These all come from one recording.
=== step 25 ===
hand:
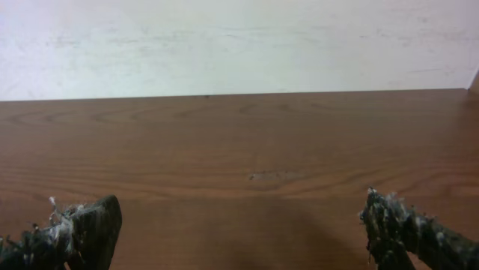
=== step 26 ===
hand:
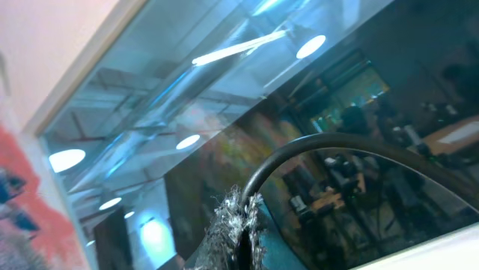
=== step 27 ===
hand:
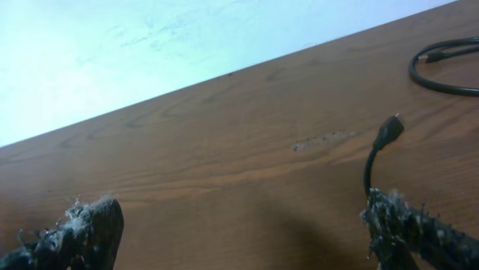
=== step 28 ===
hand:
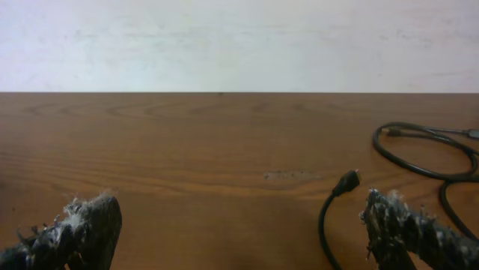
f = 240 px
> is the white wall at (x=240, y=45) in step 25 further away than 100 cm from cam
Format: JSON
{"answer": false}
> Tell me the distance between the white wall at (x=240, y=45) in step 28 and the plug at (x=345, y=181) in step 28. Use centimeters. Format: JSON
{"answer_cm": 37.8}
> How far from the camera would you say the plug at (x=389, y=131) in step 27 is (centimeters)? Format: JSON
{"answer_cm": 27.8}
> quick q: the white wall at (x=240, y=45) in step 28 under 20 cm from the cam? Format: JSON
{"answer": false}
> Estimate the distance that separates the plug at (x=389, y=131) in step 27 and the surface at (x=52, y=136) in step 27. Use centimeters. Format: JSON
{"answer_cm": 78.9}
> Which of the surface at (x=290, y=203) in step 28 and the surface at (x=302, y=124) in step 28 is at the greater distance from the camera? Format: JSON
{"answer": "surface at (x=302, y=124) in step 28"}
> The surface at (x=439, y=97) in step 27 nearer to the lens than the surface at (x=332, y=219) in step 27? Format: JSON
{"answer": false}
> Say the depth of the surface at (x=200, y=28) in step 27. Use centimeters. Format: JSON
{"answer_cm": 52.5}
